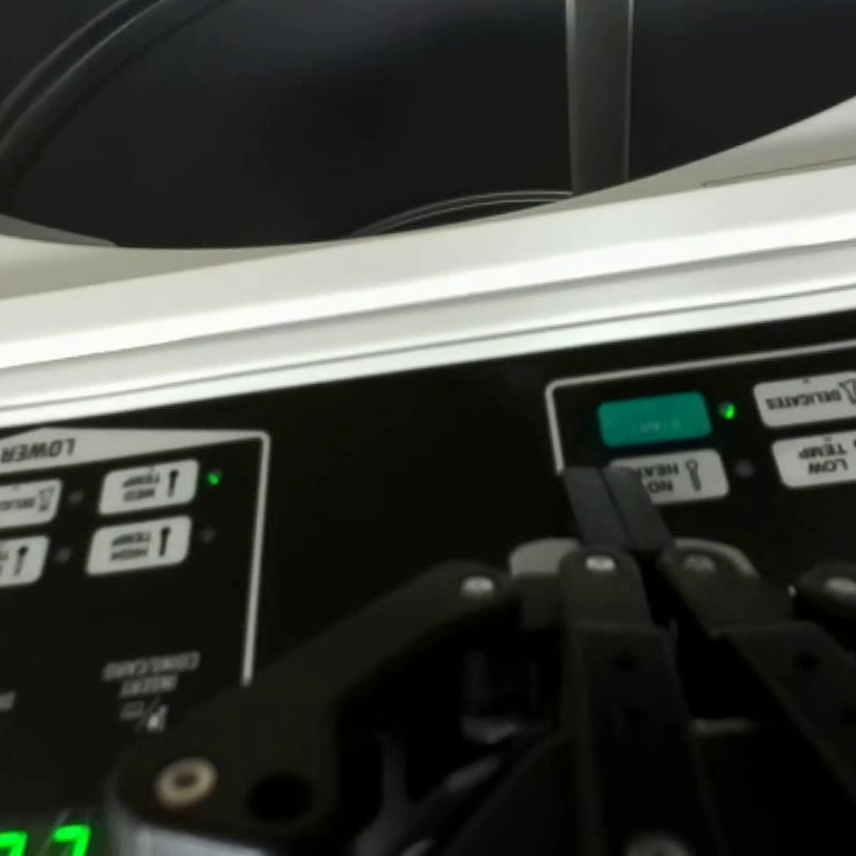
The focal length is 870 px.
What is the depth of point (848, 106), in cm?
28.2
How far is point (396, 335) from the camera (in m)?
0.23
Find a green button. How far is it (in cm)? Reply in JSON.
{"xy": [653, 417], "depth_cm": 20.0}
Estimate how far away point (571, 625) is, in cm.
10.7
